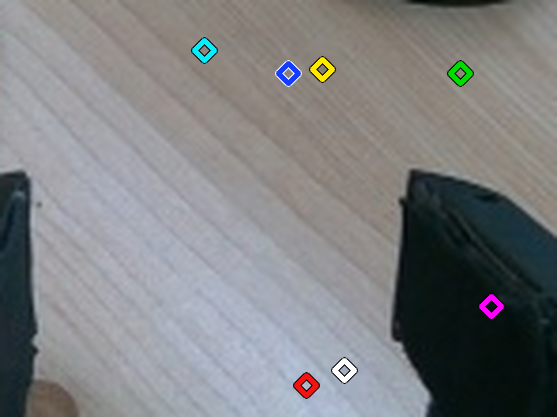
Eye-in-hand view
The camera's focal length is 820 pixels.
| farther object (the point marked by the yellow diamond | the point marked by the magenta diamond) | the point marked by the yellow diamond |
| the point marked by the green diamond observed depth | 9.9 inches |
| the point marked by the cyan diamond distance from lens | 9.3 inches |
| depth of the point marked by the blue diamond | 9.5 inches |
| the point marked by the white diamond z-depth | 8.4 inches |
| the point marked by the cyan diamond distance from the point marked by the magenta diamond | 6.7 inches |
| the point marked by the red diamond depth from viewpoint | 8.2 inches |
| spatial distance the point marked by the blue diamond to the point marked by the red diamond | 3.5 inches |
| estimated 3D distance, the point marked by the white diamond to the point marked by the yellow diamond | 3.4 inches |
